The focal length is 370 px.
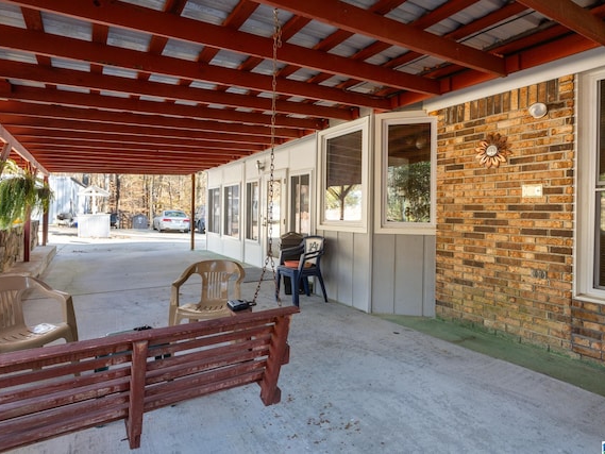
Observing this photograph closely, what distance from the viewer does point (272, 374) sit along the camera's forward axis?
2141mm

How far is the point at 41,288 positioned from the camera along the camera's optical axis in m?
2.86

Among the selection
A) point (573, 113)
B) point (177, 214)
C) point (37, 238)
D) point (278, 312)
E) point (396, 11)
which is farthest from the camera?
point (177, 214)

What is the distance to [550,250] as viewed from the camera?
3.37 metres

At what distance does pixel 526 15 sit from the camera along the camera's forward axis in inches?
112

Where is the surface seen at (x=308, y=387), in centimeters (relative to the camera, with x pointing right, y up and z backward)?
(5, -120, -274)

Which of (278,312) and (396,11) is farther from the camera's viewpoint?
(396,11)

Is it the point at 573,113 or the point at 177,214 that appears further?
the point at 177,214

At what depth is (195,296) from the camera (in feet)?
18.1

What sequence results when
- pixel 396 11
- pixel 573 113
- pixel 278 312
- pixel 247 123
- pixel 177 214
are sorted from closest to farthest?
pixel 278 312 < pixel 396 11 < pixel 573 113 < pixel 247 123 < pixel 177 214

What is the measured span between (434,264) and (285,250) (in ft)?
7.30

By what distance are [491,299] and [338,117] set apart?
2928mm

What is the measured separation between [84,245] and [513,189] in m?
13.6

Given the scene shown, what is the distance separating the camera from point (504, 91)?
3.71 meters

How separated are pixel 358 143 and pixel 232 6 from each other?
9.46ft

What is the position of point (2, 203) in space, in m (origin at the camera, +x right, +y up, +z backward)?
(-3.60, 0.28, -4.31)

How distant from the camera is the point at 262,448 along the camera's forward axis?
204cm

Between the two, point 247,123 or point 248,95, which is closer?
point 248,95

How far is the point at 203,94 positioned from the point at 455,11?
9.20ft

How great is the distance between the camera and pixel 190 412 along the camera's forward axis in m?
2.39

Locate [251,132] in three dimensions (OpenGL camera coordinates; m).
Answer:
(-0.84, 1.55, -5.98)

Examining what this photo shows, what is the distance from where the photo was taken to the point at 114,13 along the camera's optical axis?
95.9 inches

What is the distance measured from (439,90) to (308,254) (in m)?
2.72
